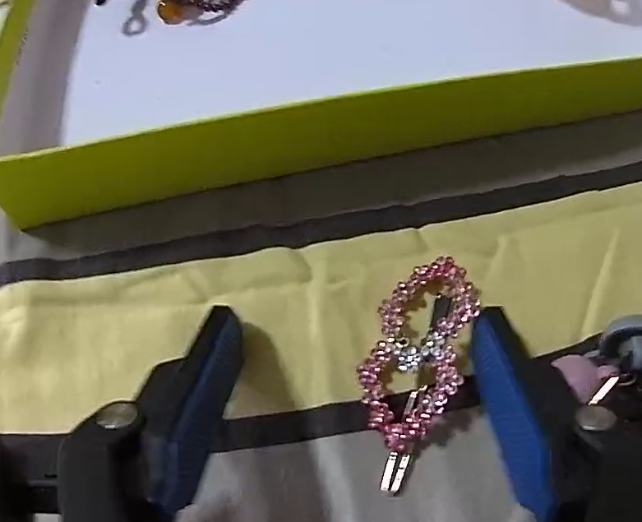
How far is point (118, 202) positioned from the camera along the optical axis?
0.141 meters

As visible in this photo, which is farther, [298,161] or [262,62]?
[262,62]

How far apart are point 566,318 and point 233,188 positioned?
0.102 m

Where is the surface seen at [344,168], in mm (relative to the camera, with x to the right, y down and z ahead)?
(7, -27, 149)

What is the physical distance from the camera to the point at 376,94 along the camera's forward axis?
119 millimetres

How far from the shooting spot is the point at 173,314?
0.131m

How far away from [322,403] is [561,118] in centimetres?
11.8

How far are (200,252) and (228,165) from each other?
0.025 metres

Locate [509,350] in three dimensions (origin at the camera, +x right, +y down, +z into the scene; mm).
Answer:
(38, 19, 98)

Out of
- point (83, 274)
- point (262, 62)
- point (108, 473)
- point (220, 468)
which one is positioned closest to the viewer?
point (108, 473)

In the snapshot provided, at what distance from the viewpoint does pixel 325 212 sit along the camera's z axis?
143 millimetres

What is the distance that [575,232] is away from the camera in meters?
0.138

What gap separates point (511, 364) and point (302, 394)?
0.052m

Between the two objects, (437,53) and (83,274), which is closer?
(83,274)

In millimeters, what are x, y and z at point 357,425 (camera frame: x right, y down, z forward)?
(8, 40, 118)

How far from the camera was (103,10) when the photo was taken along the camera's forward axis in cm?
18.5

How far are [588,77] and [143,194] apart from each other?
0.452 feet

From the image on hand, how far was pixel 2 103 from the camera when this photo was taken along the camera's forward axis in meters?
0.135

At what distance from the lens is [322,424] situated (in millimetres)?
119

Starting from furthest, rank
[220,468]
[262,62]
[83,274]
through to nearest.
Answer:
1. [262,62]
2. [83,274]
3. [220,468]

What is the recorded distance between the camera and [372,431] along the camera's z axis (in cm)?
11.8

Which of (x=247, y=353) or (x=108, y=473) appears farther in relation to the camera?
(x=247, y=353)

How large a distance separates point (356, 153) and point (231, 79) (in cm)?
5.5
